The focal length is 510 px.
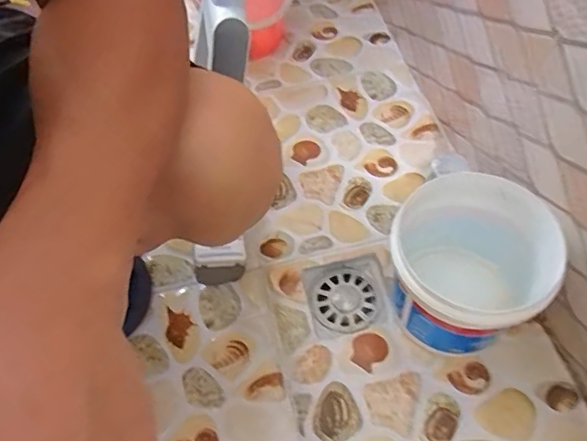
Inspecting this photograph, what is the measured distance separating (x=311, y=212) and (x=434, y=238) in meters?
0.163

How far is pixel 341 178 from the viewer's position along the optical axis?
2.326ft

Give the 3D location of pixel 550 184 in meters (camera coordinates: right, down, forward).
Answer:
(0.259, -0.036, 0.516)

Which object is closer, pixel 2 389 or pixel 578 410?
pixel 2 389

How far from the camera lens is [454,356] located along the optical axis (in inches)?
22.20

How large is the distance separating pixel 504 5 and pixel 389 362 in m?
0.394

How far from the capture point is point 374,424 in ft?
1.766

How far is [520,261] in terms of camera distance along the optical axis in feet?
1.881

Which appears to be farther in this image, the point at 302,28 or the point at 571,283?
the point at 302,28

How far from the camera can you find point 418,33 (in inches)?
30.01

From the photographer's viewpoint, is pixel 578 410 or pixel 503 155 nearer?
pixel 578 410

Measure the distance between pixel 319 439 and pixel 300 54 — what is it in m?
0.598

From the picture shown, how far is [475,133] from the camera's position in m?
0.649

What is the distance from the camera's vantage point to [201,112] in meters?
0.311

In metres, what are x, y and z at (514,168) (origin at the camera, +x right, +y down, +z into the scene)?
(0.250, -0.059, 0.581)

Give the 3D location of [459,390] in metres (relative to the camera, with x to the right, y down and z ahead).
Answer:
(0.178, 0.182, 0.549)

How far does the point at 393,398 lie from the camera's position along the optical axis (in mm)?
549

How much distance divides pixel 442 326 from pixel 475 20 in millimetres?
348

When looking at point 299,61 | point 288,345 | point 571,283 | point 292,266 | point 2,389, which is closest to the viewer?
point 2,389

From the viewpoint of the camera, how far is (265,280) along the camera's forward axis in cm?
63.8

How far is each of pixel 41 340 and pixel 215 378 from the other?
1.330 ft

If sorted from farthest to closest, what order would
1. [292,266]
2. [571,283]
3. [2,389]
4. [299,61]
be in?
[299,61], [292,266], [571,283], [2,389]

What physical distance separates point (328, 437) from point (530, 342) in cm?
25.0
